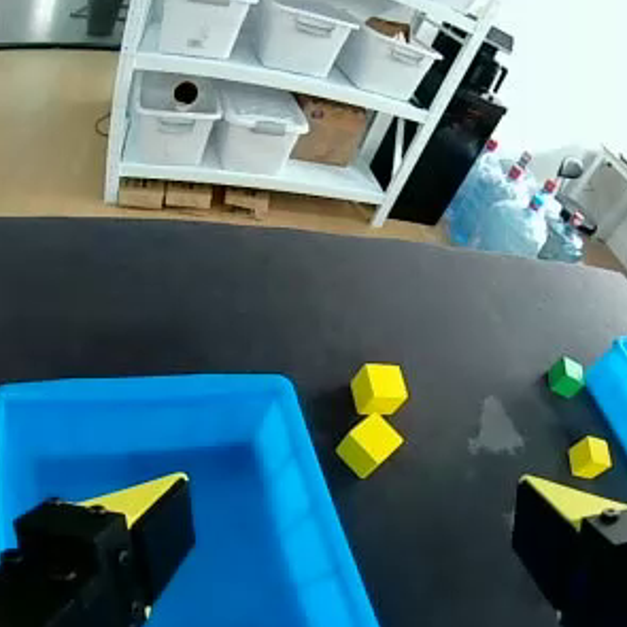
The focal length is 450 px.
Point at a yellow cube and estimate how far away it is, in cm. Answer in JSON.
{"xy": [370, 438], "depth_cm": 30.0}
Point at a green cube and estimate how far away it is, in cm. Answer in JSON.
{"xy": [566, 375], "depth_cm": 44.5}
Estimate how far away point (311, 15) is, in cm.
113.7
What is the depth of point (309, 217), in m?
1.745
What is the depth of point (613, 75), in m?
2.260
